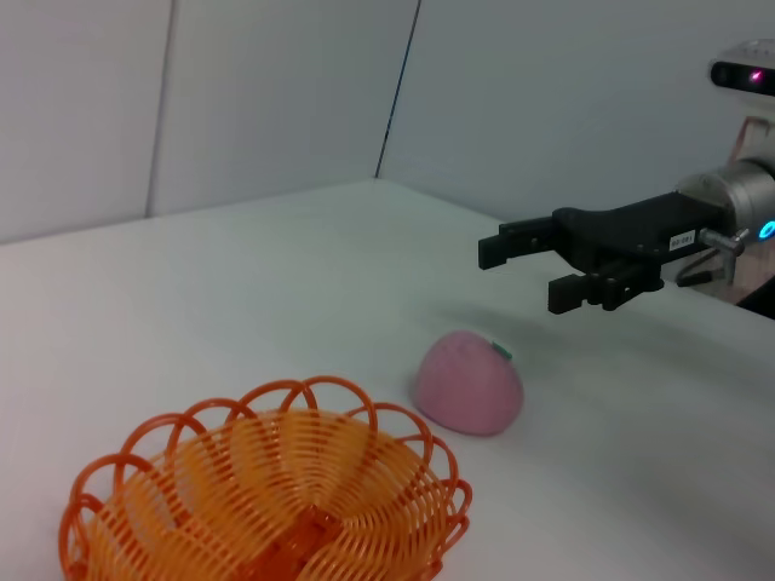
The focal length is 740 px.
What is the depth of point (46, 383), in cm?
36.3
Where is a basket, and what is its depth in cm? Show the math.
Pixel: (286, 493)
Endpoints: (76, 478), (459, 478)
Apparent span = 459 − 76 = 383 px
Actual span ≈ 14.7 cm
Distance = focal length × actual span / apparent span = 740 × 14.7 / 383 = 28.4 cm
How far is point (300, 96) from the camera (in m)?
0.692
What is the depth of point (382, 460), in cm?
32.5
